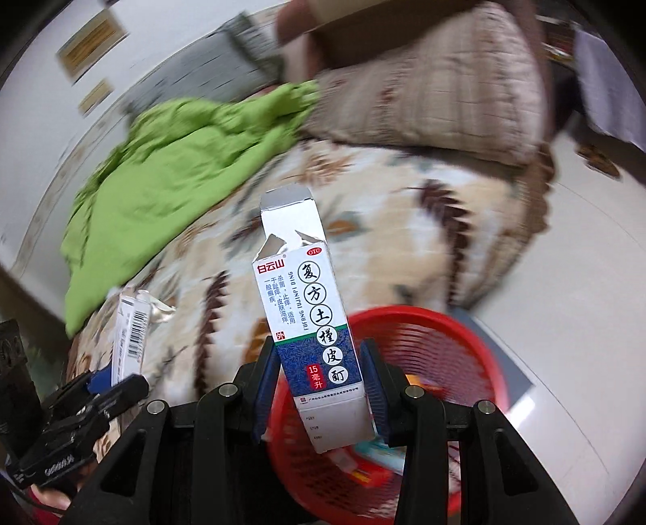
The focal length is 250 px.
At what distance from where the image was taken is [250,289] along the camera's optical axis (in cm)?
33.7

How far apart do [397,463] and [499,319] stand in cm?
50.1

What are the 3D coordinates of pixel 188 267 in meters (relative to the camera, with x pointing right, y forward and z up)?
(-0.270, 0.464, 0.024)

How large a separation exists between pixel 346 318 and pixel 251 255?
0.316 meters

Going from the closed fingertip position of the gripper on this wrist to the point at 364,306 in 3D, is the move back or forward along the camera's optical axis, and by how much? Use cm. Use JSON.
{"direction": "forward", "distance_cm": 13.6}

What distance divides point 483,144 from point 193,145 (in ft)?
2.612

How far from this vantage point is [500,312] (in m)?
0.518

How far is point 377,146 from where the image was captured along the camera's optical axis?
1.429ft

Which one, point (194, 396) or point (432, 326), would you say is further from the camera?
point (194, 396)

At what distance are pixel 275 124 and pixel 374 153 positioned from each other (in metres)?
0.360

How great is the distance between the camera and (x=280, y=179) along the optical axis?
0.529 meters

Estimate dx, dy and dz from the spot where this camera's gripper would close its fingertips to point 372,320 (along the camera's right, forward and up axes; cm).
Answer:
(5.0, 10.5, -0.3)

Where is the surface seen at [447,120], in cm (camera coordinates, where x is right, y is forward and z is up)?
(18.8, 27.3, 23.2)

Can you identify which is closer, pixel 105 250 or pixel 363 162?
pixel 363 162

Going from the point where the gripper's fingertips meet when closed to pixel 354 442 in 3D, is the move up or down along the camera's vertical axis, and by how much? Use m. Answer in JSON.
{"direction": "down", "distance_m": 0.049}

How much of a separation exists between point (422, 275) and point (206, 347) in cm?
29.4

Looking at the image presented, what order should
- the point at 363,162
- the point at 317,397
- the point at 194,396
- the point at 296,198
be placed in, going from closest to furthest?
the point at 317,397 < the point at 296,198 < the point at 194,396 < the point at 363,162

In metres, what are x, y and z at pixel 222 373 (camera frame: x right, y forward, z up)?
(-0.121, 0.279, -0.118)

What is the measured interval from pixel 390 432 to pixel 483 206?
0.317 metres

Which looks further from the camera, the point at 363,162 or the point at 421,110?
the point at 363,162

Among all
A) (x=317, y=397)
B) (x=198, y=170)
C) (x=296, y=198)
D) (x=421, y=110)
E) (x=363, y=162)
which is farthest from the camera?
(x=198, y=170)

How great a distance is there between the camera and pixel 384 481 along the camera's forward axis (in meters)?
0.205

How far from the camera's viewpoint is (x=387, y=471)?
21.2cm

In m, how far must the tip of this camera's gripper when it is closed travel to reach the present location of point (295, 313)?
0.033

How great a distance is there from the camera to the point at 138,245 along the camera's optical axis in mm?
624

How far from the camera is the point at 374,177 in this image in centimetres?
37.5

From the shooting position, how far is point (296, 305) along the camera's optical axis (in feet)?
0.350
